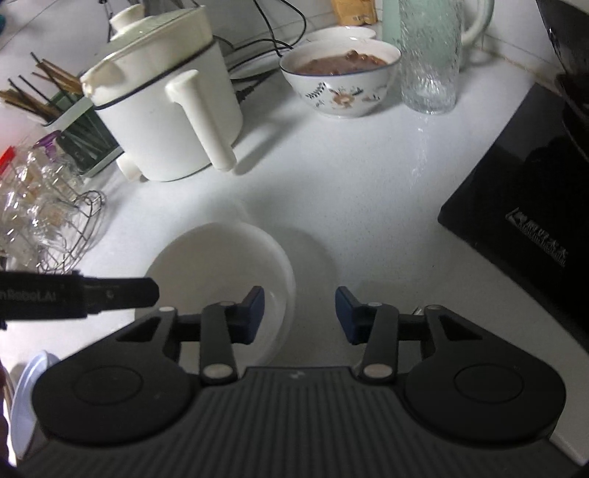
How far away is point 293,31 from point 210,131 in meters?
0.533

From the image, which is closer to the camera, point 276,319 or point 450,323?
point 450,323

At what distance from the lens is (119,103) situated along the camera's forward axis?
20.9 centimetres

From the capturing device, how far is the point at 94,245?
28.3cm

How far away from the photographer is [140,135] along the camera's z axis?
248 millimetres

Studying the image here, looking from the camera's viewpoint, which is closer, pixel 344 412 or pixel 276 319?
pixel 344 412

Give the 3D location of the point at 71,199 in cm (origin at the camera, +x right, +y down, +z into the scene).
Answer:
(-35.6, -4.2, 31.8)

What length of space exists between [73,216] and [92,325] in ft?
0.699

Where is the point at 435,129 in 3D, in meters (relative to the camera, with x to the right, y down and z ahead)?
(0.163, -0.115, 0.282)

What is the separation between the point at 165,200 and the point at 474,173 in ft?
1.110

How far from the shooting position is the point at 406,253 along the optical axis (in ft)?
0.665

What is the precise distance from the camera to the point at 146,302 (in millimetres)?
116

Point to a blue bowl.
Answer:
[25,396]

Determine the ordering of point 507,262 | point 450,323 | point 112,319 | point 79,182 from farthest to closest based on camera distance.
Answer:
1. point 79,182
2. point 112,319
3. point 507,262
4. point 450,323

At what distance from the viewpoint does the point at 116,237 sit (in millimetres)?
281

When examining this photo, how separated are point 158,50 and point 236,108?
140mm

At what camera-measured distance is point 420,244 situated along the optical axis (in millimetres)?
204

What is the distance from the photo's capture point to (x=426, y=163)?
25.4 centimetres
